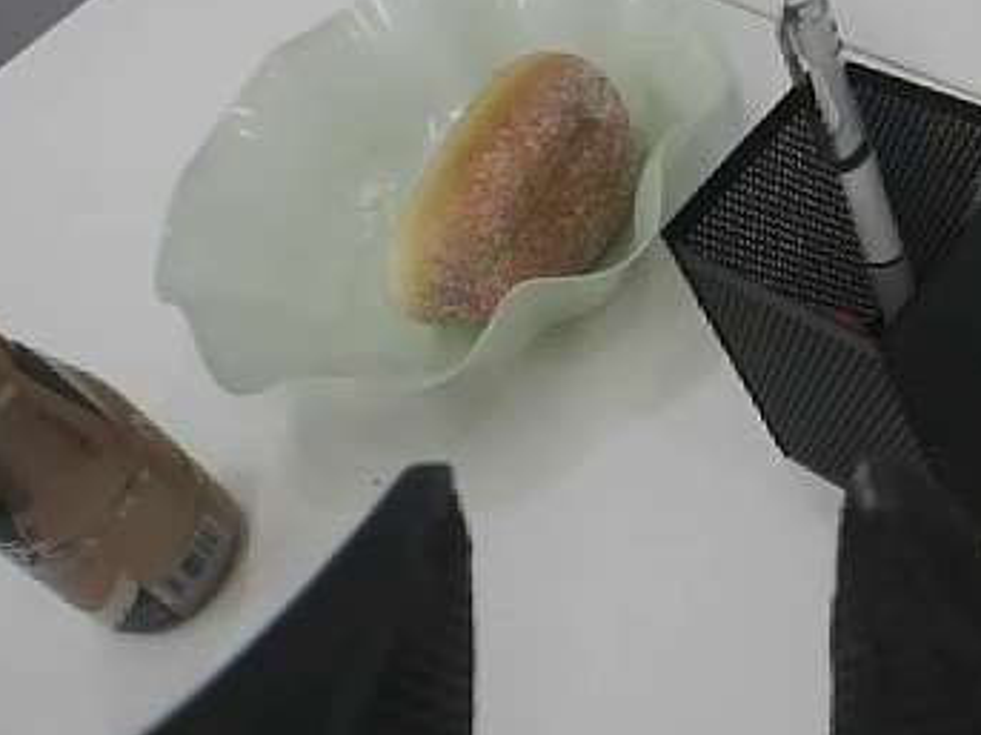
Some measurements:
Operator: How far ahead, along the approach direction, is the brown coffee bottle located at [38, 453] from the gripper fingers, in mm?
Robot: 252 mm
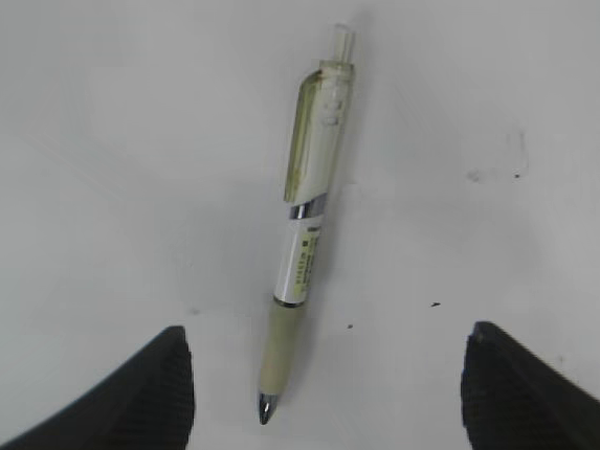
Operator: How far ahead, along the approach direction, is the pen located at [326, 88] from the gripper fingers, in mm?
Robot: 66 mm
